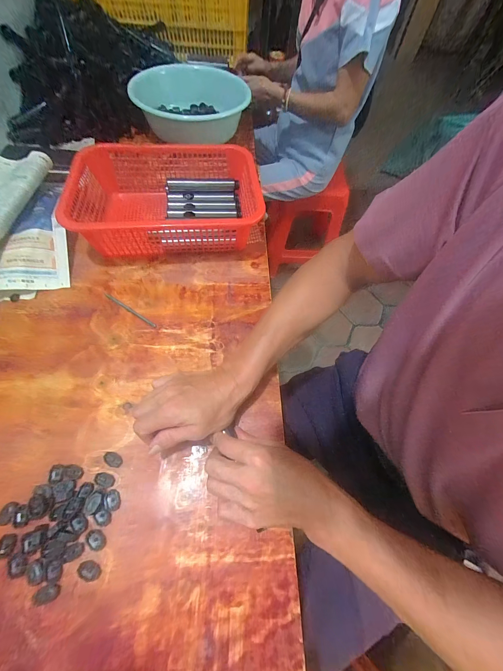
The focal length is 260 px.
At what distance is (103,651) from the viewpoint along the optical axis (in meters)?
0.246

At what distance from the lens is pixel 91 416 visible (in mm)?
346

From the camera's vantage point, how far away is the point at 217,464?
276 mm

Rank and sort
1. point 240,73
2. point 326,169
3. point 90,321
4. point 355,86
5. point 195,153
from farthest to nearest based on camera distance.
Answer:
point 326,169 → point 240,73 → point 355,86 → point 195,153 → point 90,321

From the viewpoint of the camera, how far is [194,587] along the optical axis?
27.1 cm

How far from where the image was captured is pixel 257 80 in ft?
2.292

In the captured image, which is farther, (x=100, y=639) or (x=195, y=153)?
(x=195, y=153)

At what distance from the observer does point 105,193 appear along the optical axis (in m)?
0.549

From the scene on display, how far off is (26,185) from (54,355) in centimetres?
32.7

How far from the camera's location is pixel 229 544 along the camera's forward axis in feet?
0.949

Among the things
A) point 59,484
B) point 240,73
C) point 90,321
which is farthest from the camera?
point 240,73

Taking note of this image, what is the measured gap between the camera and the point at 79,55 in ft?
2.158

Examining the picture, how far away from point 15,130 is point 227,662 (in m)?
1.016

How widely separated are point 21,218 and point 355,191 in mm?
1376

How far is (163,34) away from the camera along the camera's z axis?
2.740 feet

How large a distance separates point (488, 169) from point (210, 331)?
0.355 metres

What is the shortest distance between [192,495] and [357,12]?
1.021 meters

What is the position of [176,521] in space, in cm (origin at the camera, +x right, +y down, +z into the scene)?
(-8.8, 21.6, 29.8)

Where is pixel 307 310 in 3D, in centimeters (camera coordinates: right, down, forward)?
(7.4, -3.3, 34.0)

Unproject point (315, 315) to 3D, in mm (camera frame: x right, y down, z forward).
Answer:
(87, -27, 346)

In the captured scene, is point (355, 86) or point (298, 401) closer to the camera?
point (298, 401)

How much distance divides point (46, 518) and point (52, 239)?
16.83 inches

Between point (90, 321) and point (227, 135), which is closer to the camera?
point (90, 321)
